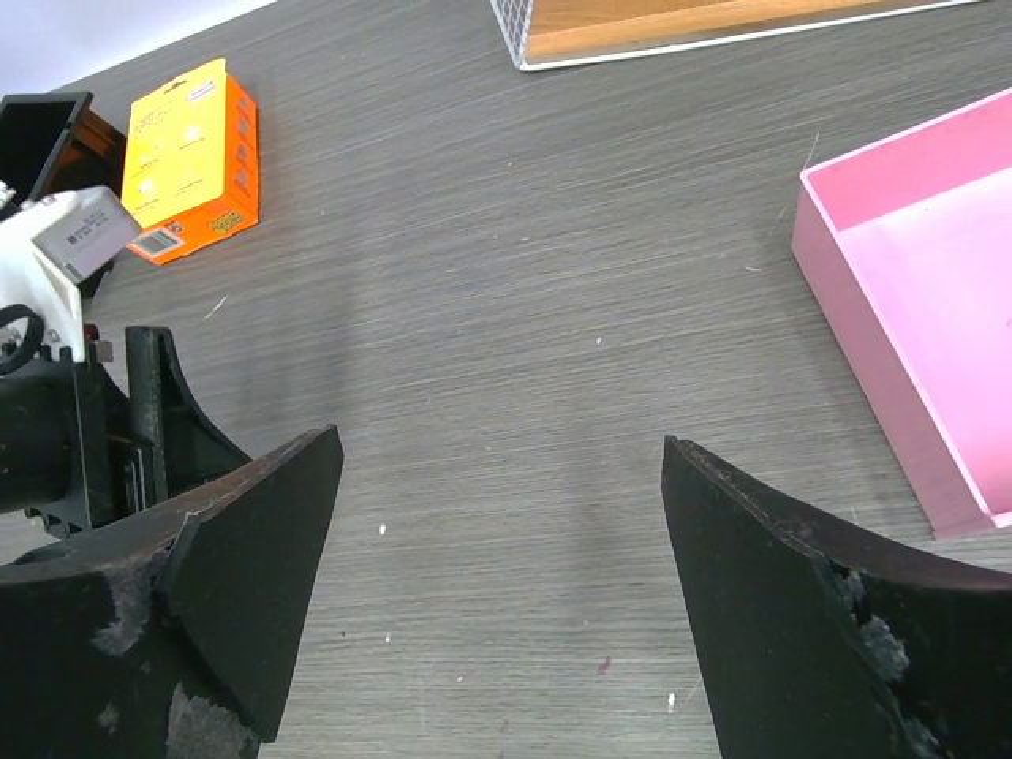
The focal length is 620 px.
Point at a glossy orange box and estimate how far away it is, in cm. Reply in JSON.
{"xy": [192, 177], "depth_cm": 47.6}
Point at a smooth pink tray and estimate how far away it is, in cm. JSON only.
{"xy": [905, 220], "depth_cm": 32.5}
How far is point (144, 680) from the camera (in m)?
0.072
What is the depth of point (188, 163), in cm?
48.3
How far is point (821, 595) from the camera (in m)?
0.075
